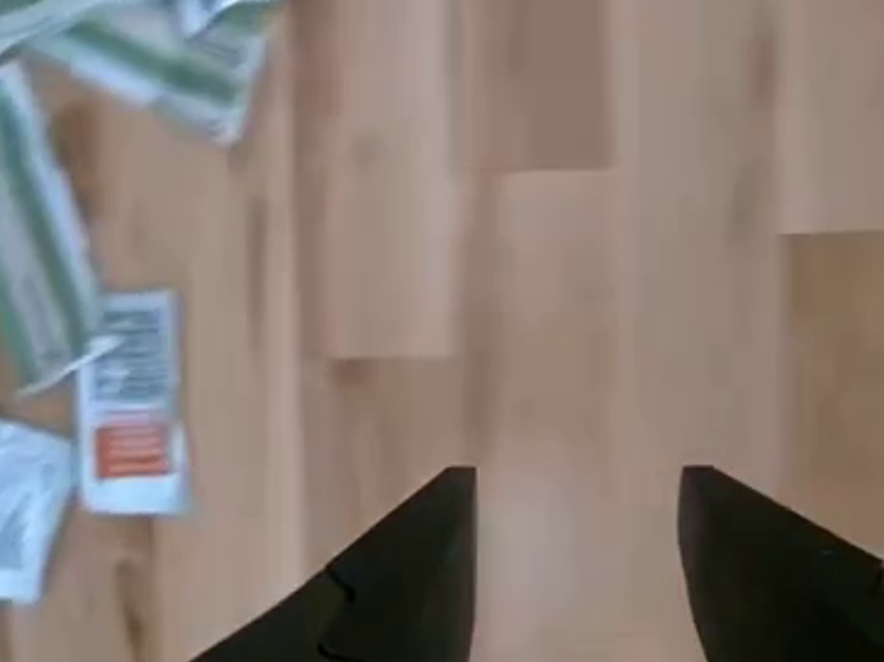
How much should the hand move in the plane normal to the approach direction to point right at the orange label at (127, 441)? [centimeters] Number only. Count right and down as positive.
-12.1, 4.4
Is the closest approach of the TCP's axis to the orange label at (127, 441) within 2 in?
Nope.
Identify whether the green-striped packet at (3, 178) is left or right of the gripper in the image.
left
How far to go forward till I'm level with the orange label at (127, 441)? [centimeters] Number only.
10.5
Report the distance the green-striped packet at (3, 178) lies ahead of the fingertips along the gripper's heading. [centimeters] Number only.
12.9
